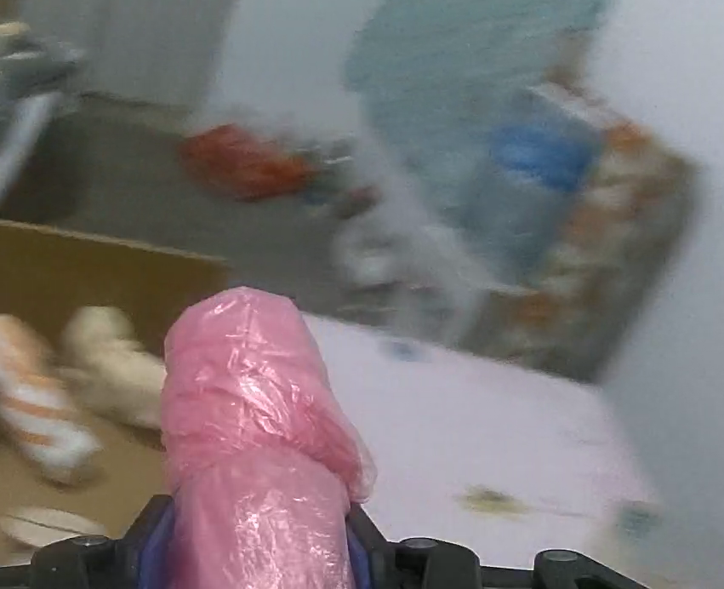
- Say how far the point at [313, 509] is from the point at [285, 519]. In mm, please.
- 7 mm
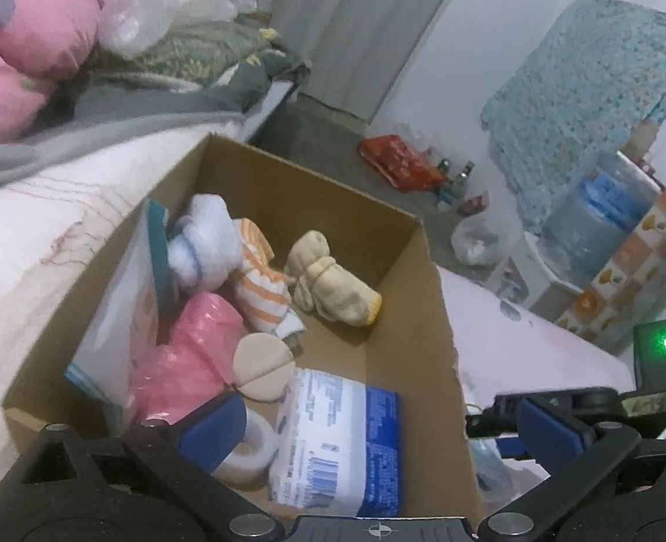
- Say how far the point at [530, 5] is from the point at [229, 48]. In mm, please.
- 2158 mm
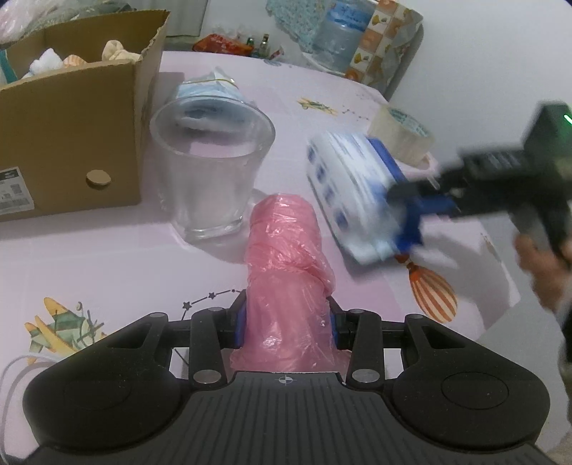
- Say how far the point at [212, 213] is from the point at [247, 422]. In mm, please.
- 128 mm
